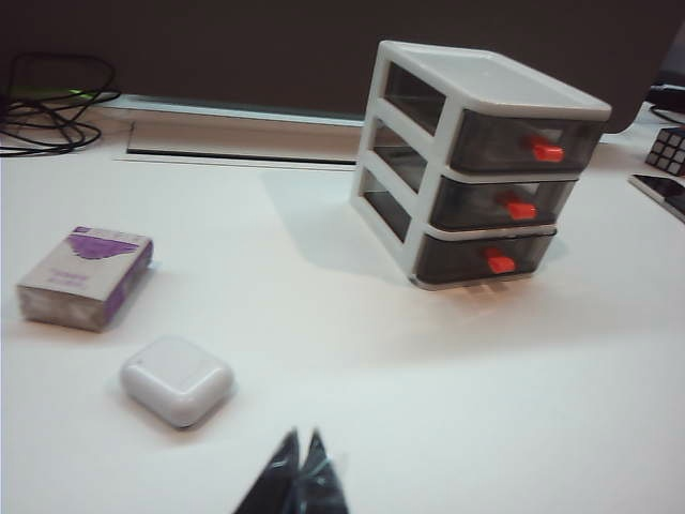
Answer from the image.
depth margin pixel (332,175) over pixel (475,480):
0.29 m
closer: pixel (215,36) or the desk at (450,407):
The desk at (450,407)
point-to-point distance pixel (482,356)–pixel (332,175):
0.29 m
